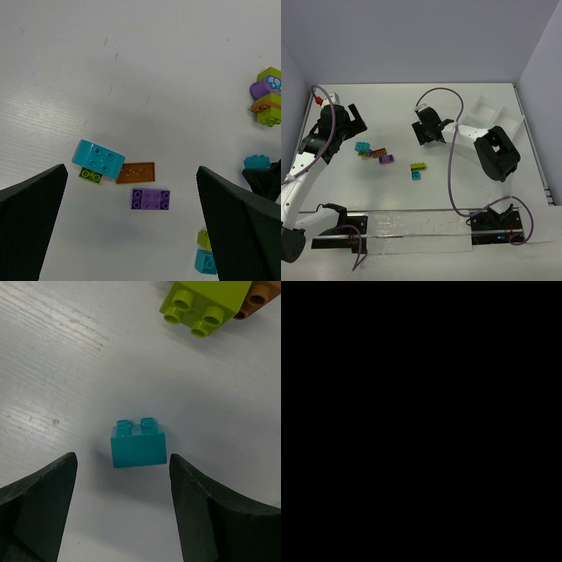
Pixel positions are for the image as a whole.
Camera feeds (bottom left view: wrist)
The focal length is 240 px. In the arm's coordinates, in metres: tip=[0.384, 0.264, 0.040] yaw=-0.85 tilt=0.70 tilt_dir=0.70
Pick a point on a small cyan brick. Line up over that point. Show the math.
Small cyan brick: at (139, 443)
Where the gripper would land: (122, 458)
Offset right in the picture ≈ 0.010 m
Offset up in the picture ≈ 0.011 m
Picture right, in the arm's axes = (cos(yaw), sin(yaw)) = (cos(-0.85), sin(-0.85)) = (0.660, -0.751)
Picture up, in the arm's axes = (-sin(yaw), cos(yaw)) = (0.751, 0.660)
Move = offset right · picture right + offset up · picture up = 0.010 · (0.660, -0.751) + 0.011 · (0.751, 0.660) = (0.015, 0.000) m
Target = tip + move = (0.384, 0.264) + (0.015, 0.000) = (0.399, 0.264) m
Distance to move = √(0.015² + 0.000²) = 0.015 m
Already lined up (within 0.02 m)? 0.015 < 0.02, so yes
